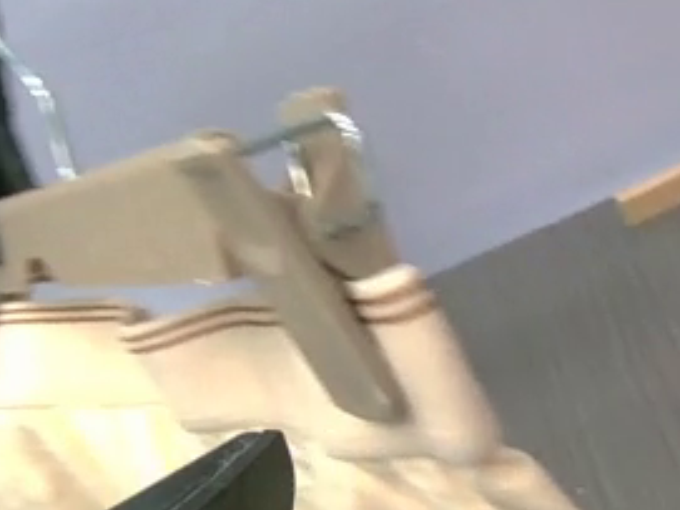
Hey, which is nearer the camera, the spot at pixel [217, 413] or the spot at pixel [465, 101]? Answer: The nearer to the camera, of the spot at pixel [217, 413] and the spot at pixel [465, 101], is the spot at pixel [217, 413].
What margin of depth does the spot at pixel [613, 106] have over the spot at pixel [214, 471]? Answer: The camera's distance to the spot at pixel [613, 106] is greater than its distance to the spot at pixel [214, 471] by 72.7 centimetres.
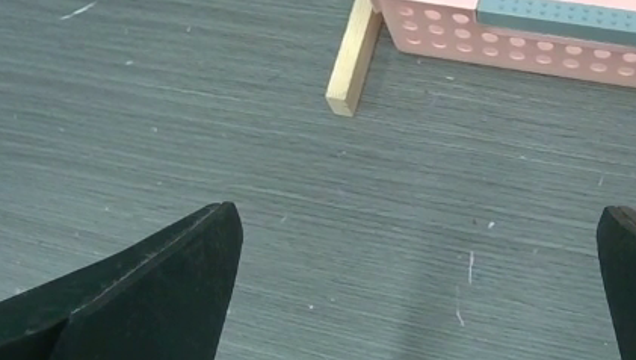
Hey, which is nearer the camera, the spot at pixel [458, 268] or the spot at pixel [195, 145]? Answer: The nearer to the camera, of the spot at pixel [458, 268] and the spot at pixel [195, 145], is the spot at pixel [458, 268].
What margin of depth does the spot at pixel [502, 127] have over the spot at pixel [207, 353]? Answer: The camera's distance to the spot at pixel [502, 127] is greater than its distance to the spot at pixel [207, 353] by 21.7 centimetres.
